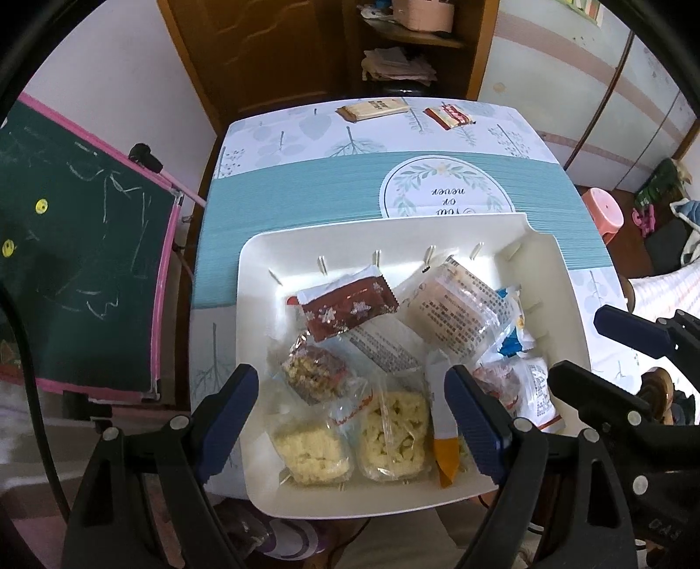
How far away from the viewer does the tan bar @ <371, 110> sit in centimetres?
40.1

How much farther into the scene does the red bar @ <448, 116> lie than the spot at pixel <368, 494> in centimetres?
20.4

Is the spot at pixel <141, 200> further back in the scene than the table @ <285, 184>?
Yes.

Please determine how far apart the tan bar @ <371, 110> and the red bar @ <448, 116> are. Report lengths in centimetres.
14.2

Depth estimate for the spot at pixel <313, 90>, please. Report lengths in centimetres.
119.3

